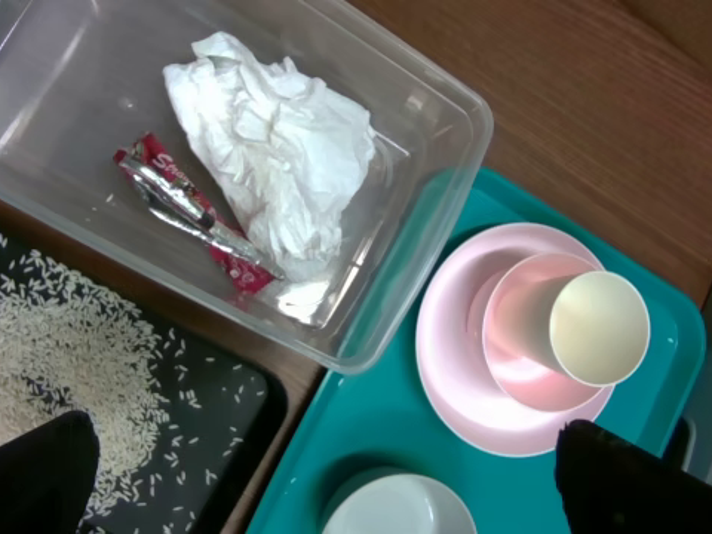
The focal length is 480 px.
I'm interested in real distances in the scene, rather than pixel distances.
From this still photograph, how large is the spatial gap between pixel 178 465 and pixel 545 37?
45.8 cm

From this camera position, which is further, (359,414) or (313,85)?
(359,414)

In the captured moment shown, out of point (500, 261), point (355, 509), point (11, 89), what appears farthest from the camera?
point (500, 261)

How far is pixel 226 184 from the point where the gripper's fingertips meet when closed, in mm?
253

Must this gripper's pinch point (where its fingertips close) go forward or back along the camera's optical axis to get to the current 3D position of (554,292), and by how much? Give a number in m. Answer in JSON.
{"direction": "forward", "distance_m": 0.229}

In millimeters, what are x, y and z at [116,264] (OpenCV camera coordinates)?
(-170, -2, 333)

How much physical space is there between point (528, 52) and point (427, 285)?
222 mm

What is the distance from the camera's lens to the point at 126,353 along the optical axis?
1.092ft

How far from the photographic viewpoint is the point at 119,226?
1.084 ft

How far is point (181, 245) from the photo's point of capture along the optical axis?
1.116 feet

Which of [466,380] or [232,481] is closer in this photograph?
[232,481]

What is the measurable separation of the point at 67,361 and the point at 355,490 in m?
0.225

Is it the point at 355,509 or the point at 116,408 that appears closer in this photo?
the point at 116,408

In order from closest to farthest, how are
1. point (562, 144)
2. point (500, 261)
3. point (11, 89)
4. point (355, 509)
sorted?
1. point (11, 89)
2. point (355, 509)
3. point (500, 261)
4. point (562, 144)

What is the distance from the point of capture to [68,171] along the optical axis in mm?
322

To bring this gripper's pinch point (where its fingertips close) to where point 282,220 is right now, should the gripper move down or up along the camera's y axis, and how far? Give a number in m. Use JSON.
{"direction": "up", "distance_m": 0.065}

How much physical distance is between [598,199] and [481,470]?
25.7cm

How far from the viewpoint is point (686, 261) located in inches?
18.19

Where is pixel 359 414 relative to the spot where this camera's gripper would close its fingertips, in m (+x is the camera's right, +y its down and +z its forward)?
(0.008, 0.081, 0.282)

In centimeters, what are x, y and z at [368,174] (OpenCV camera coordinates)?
(0.9, -7.2, 37.8)

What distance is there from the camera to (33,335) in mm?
317

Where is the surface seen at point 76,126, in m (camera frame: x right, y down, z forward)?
(-0.195, -0.098, 0.323)

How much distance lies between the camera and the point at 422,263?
28.7 cm

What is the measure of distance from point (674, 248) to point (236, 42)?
422 mm

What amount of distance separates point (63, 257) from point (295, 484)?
0.237 metres

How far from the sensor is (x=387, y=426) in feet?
1.255

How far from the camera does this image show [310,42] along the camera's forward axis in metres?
0.329
